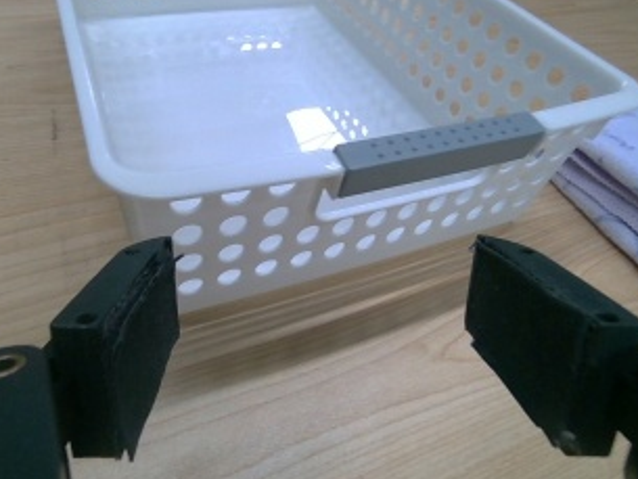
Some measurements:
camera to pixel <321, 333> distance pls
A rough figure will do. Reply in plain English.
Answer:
Looks like 19 centimeters.
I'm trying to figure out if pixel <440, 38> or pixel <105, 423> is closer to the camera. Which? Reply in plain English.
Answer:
The nearer one is pixel <105, 423>.
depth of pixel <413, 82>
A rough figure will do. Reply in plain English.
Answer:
Close to 30 centimeters.
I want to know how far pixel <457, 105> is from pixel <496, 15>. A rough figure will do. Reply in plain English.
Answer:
It's about 5 centimeters.
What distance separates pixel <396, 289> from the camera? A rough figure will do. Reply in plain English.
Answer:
Roughly 21 centimeters from the viewpoint.
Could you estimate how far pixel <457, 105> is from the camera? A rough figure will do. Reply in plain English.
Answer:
I'd say 27 centimeters.
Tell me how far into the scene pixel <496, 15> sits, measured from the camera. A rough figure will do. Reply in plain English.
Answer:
Close to 24 centimeters.
